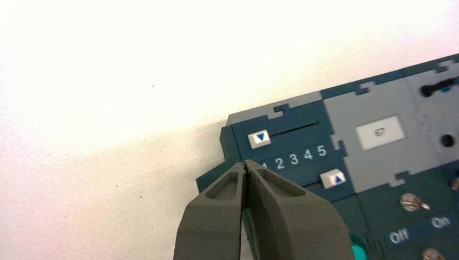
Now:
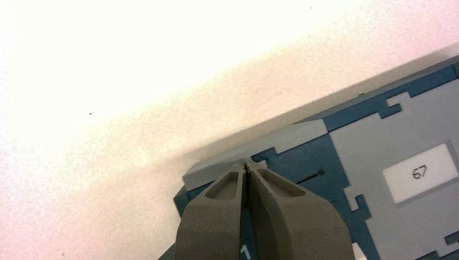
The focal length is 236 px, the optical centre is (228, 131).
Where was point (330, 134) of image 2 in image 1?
[324, 100]
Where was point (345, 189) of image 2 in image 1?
[331, 136]
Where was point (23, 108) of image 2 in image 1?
[108, 77]
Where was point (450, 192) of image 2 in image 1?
[399, 147]
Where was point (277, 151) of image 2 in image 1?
[289, 106]
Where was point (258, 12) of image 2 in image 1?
[279, 33]
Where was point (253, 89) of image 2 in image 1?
[271, 83]
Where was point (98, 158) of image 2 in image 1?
[155, 118]
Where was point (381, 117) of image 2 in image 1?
[356, 94]
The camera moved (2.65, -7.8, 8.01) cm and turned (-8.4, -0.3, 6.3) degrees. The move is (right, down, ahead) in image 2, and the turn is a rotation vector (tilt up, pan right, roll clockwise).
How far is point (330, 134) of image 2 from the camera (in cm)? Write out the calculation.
Same point in image 1: (324, 100)
Lens distortion: small
Without the rotation = (324, 100) rotated by (8.4, 0.3, -6.3) degrees = (323, 53)
Disparity in y = 53 - 134 = -81 px
Pixels from centre = 53 - 131 = -78 px
Depth = (focal length * move down - pixels from centre * move ahead) / disparity = (236 * (-7.8) - (-78) * 8.01) / (-81) = (-1840.8 - (-624.78)) / (-81) = -1216.02 / (-81) = 15.0 cm
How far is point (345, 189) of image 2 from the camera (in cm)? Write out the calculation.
Same point in image 1: (331, 136)
Lens distortion: small
Without the rotation = (331, 136) rotated by (8.4, 0.3, -6.3) degrees = (332, 90)
Disparity in y = 90 - 189 = -99 px
Pixels from centre = 90 - 131 = -41 px
Depth = (focal length * move down - pixels from centre * move ahead) / disparity = (236 * (-7.8) - (-41) * 8.01) / (-99) = (-1840.8 - (-328.41)) / (-99) = -1512.39 / (-99) = 15.3 cm
